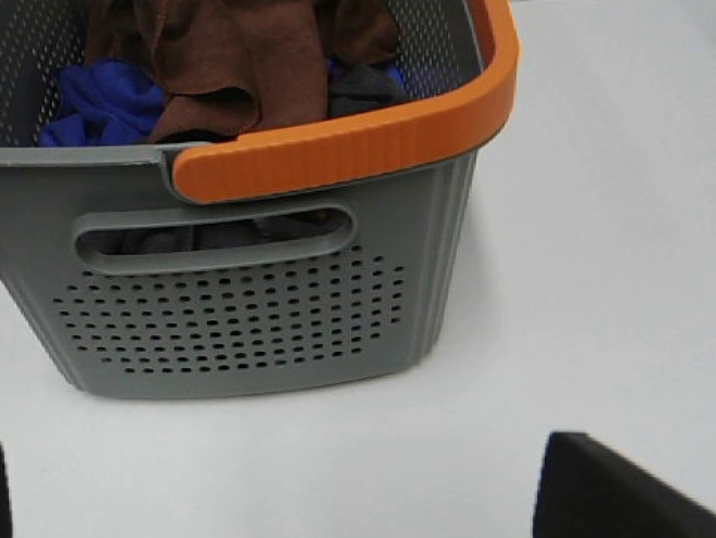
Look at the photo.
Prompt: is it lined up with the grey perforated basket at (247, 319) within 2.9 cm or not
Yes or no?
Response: No

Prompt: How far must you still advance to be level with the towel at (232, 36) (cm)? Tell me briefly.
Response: Approx. 38.1 cm.

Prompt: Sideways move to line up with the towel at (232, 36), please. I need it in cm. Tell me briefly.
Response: About 1.9 cm left.

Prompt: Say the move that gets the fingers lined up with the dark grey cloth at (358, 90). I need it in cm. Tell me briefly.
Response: Needs 6.3 cm right and 2.5 cm up to point at the dark grey cloth at (358, 90).

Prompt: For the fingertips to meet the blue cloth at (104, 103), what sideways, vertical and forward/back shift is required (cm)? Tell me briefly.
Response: It's 10.3 cm left, 1.8 cm up and 39.2 cm forward.

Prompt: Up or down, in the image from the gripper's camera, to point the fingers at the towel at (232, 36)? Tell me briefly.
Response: Up.

